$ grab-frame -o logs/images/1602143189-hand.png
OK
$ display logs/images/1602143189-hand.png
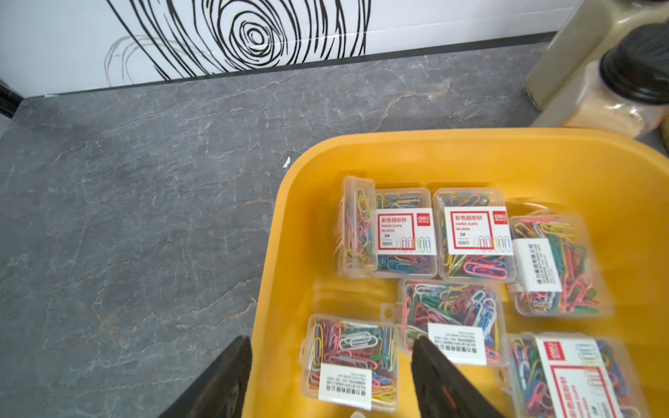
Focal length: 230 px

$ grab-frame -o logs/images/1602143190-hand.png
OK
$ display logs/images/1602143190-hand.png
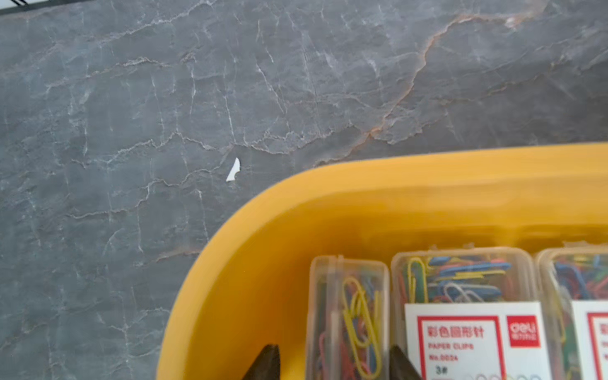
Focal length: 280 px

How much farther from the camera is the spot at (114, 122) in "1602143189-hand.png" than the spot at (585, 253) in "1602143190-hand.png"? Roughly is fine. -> 225 mm.
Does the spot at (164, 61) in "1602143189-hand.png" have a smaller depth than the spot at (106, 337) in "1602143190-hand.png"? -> No.
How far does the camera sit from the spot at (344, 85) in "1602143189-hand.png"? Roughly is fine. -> Roughly 284 mm.
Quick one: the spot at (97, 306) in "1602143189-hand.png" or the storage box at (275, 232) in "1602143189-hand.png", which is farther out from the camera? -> The spot at (97, 306) in "1602143189-hand.png".
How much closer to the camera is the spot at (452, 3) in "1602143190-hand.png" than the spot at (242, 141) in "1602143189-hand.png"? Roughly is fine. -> 119 mm.
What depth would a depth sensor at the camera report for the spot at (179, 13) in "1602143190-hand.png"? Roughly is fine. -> Roughly 203 mm.
